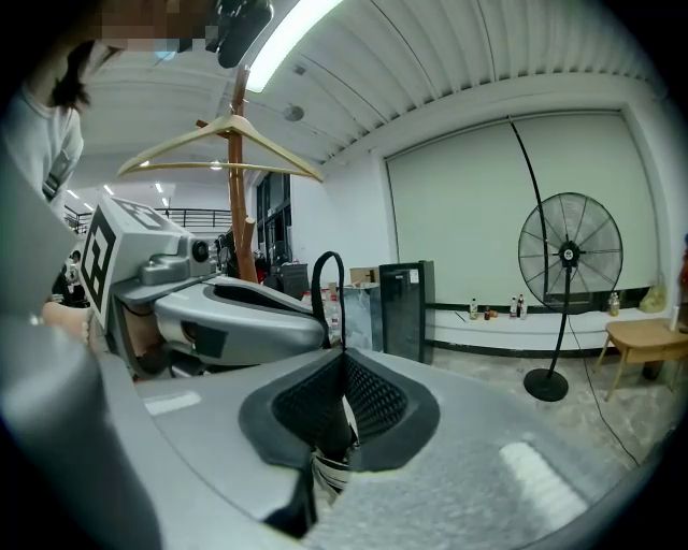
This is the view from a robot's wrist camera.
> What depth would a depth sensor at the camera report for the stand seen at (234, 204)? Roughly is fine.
1 ft
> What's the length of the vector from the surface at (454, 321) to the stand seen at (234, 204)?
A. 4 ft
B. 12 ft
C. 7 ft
C. 7 ft
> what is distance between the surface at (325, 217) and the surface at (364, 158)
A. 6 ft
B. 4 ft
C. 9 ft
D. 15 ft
B. 4 ft
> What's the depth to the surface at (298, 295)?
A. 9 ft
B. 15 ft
A. 9 ft
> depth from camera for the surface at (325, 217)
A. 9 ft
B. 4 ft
A. 9 ft
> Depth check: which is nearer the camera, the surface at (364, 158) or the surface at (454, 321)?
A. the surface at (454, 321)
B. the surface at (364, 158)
A. the surface at (454, 321)
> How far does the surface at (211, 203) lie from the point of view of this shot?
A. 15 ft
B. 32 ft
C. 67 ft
A. 15 ft
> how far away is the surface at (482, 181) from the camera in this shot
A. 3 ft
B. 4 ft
B. 4 ft
